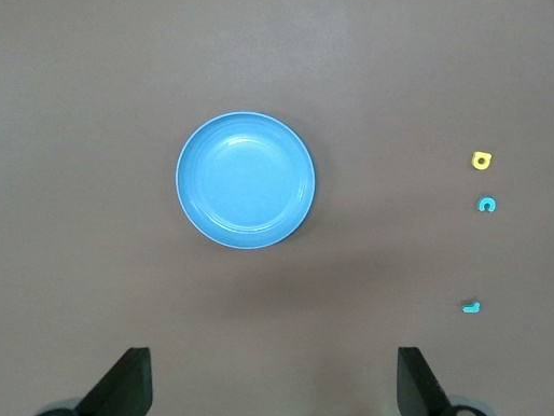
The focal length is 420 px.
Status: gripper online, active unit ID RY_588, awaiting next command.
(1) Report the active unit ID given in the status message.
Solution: The active unit ID is RY_588.
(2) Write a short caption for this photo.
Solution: Plate and small pieces on a plain surface
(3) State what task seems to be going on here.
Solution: The gripper may be about to pick up the small pieces and put them on the plate.
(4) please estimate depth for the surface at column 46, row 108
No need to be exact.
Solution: 61 centimeters
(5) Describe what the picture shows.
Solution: A round blue plate sits on a plain grey-brown surface with one yellow and two light blue small pieces to its right, and dark gripper fingers show at the bottom edge.
